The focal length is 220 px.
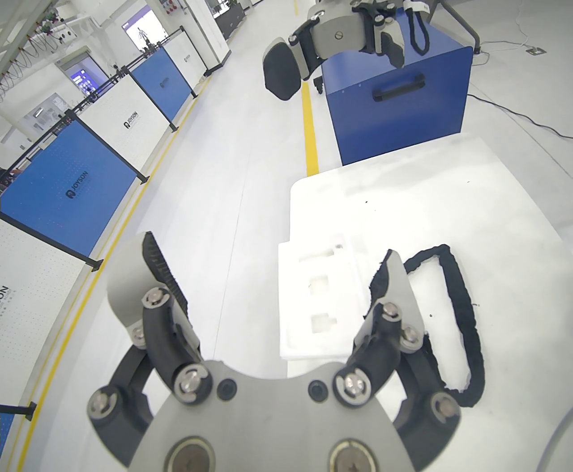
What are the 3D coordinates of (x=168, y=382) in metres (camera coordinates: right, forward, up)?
(-0.032, 0.062, -0.043)

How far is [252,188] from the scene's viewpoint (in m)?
1.93

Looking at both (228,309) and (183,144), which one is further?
(183,144)

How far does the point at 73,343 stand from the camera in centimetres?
179.8

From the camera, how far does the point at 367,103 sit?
0.65 m

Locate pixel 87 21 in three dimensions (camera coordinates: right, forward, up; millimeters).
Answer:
(-4198, 4141, 4928)

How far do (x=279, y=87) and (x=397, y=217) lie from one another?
1.547 ft

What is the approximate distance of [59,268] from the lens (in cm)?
205.2

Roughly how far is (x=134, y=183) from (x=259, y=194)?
229.9 centimetres

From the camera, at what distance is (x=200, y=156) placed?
2.79 meters

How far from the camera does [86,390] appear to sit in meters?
1.44

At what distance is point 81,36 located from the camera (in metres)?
4.14

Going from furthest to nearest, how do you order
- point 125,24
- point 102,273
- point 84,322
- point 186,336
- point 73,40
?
point 125,24, point 73,40, point 102,273, point 84,322, point 186,336

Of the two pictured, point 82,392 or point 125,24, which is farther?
point 125,24

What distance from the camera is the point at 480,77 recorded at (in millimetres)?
1552

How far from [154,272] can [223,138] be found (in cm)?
307.3

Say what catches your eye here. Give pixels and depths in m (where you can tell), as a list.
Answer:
- blue cabinet (393,98): 0.626 m
- chain (465,312)

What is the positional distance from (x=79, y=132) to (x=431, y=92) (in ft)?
11.31
